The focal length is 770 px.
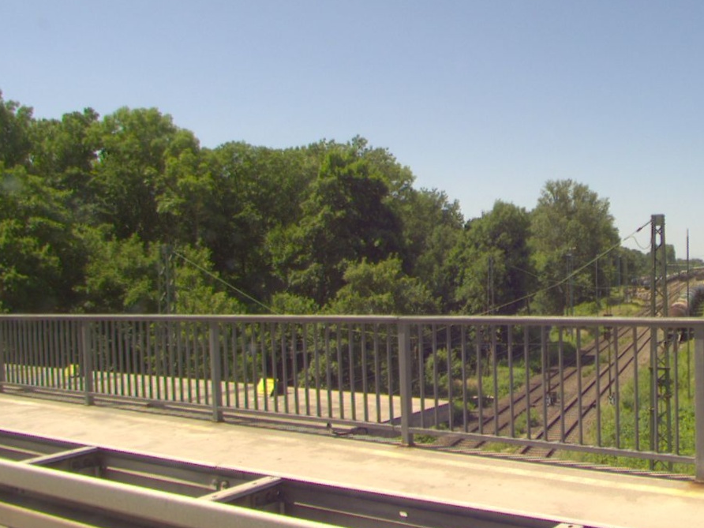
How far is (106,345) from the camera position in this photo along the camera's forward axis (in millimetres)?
8976

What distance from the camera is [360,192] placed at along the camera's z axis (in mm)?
72025

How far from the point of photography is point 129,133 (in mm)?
70661

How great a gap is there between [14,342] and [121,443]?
13.9 ft

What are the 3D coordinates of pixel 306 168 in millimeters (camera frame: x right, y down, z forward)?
(-3920, -8520, 74658)

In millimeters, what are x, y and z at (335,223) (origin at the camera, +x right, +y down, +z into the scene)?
(-1165, -3277, 68305)

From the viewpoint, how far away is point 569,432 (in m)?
46.2

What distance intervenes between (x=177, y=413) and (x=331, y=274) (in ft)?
197

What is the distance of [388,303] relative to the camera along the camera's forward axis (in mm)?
55183

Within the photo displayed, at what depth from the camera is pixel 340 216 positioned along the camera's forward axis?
223 feet

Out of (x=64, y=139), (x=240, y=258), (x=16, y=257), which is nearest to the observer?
(x=16, y=257)

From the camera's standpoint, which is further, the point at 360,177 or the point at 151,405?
the point at 360,177

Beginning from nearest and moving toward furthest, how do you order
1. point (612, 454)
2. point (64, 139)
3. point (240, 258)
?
point (612, 454) < point (64, 139) < point (240, 258)

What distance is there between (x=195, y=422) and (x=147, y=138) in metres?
64.9

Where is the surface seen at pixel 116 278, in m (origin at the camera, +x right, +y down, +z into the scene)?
(-14.28, 0.98, 51.61)

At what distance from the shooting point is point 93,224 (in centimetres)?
6356

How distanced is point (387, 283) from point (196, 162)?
85.8ft

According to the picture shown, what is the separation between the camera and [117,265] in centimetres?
5302

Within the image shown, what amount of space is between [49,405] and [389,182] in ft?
223

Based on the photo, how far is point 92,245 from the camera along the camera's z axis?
5408cm

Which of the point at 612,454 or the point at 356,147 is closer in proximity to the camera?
the point at 612,454

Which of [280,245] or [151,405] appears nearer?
[151,405]

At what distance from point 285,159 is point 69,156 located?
18.2 metres
